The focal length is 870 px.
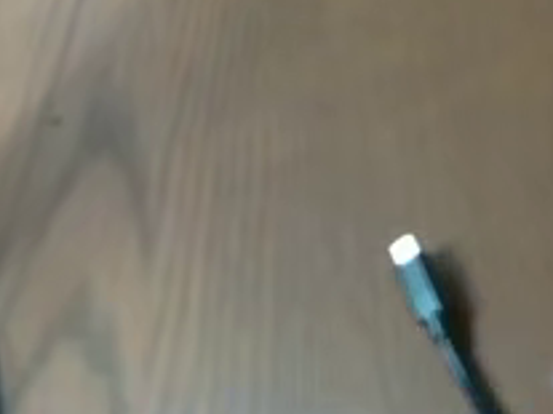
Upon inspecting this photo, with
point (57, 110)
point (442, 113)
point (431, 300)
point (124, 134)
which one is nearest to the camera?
point (431, 300)

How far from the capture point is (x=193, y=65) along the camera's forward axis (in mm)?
371

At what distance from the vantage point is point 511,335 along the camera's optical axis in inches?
9.25

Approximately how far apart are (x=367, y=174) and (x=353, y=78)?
45 millimetres

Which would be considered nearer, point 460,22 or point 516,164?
point 516,164

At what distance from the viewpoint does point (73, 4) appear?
0.456 m

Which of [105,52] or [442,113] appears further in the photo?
[105,52]

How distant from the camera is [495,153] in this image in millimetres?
268

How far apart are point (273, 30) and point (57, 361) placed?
6.05 inches

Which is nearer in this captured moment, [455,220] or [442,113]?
[455,220]

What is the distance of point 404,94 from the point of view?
11.79 inches

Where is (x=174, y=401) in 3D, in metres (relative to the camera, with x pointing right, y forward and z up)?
(-0.032, 0.281, -0.060)

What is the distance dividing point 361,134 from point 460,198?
49mm

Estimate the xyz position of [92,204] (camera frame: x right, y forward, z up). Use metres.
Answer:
(-0.075, 0.355, 0.002)

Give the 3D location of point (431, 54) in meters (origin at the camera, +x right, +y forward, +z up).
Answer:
(0.055, 0.302, 0.054)

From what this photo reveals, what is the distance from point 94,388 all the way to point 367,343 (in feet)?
0.331

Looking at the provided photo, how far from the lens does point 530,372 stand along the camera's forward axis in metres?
0.228

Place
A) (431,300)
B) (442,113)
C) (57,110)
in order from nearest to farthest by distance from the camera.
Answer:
(431,300)
(442,113)
(57,110)

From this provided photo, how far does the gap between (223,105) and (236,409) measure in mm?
128

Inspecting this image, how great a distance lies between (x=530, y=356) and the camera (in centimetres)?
23.0

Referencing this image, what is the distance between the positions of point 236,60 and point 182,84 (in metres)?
0.027

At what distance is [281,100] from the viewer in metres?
0.331

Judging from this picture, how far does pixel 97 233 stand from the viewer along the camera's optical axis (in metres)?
0.344
